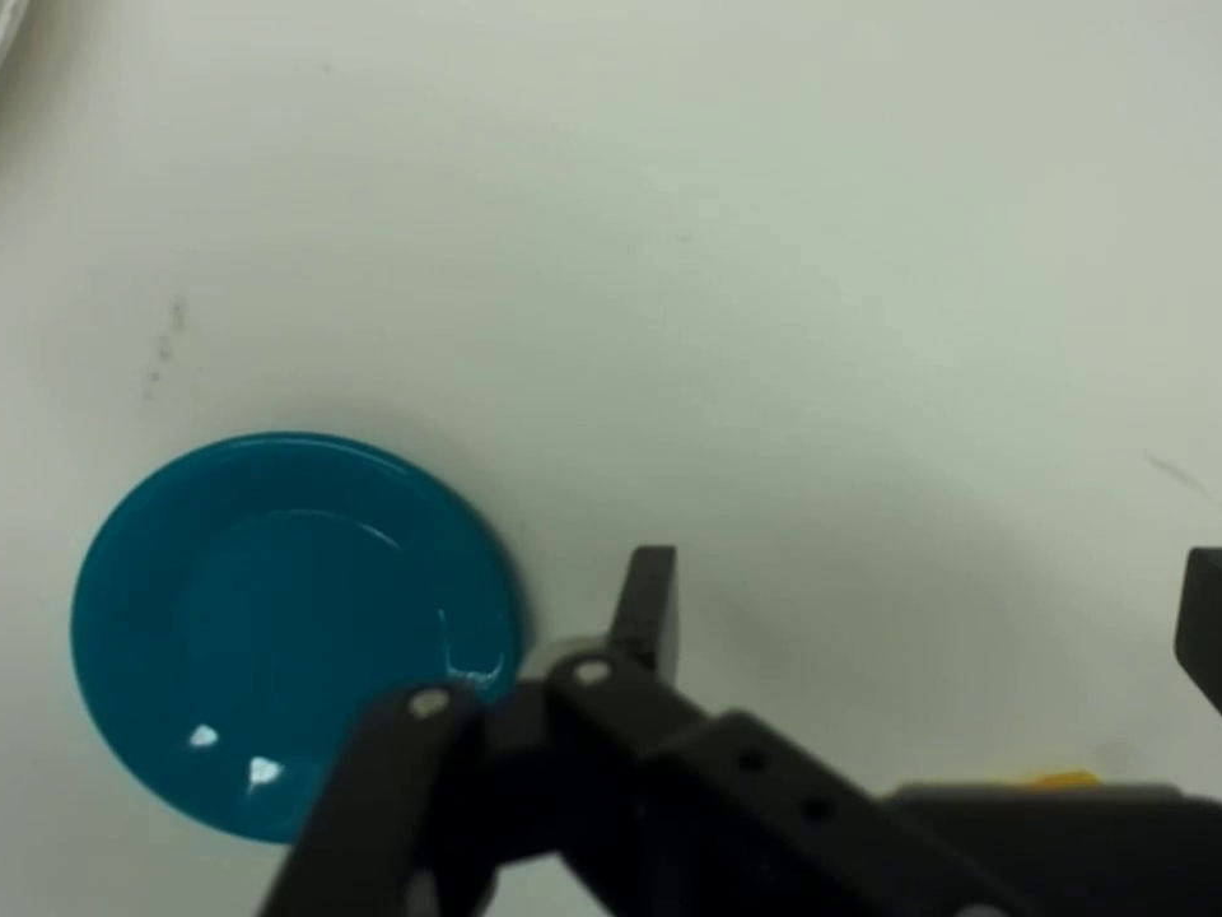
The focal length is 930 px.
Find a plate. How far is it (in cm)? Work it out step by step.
Pixel: (295, 581)
Edge pixels: (105, 737), (456, 495)
Apparent span = √((456 - 105)² + (737 - 495)²) = 426 px
True span ≈ 9.8 cm
Distance from the camera = focal length · true span / apparent span = 930 · 9.8 / 426 = 21.4 cm
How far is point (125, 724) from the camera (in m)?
0.21
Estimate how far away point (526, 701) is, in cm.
11.8
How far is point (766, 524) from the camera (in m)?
0.22
